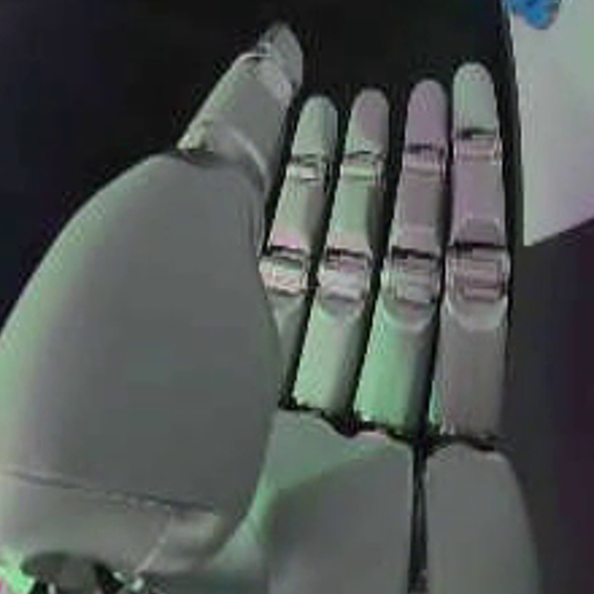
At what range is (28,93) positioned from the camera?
77.6 centimetres

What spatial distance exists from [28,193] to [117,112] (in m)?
0.322

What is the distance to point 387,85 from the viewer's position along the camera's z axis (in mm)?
607

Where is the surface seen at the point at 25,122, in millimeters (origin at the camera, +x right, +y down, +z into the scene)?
(-744, -361, 773)

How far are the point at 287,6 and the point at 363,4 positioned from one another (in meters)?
0.156

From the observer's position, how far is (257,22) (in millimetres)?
654

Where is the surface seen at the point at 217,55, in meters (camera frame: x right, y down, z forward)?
(-0.156, -0.397, 0.671)

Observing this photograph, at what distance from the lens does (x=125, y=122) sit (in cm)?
70.7

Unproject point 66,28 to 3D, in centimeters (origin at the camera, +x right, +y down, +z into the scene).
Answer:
(-63.3, -58.5, 75.9)

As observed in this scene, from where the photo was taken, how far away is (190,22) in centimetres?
68.6

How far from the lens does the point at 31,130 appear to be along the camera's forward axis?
0.766 metres

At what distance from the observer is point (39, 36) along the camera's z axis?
2.555 ft

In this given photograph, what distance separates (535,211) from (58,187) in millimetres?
913

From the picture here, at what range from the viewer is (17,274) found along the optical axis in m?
0.758

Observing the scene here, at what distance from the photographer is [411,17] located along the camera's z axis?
0.603 m

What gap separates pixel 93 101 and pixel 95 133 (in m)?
0.077
